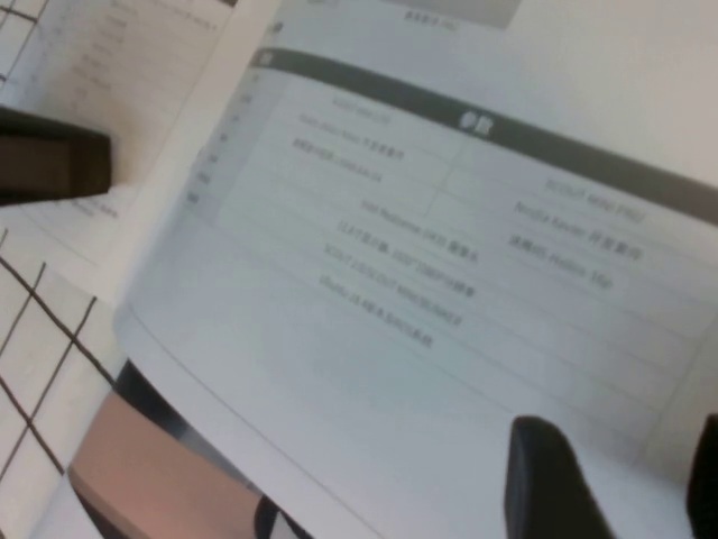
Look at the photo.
The distance between the lens and the point at (525, 428) is 0.11 meters.
The distance between the camera and the point at (572, 518) comes out to 0.08 meters.
From the lens, the point at (19, 146) is about 0.25 meters away.
Between the point at (661, 460) and the point at (670, 53), the one more in the foreground is the point at (661, 460).
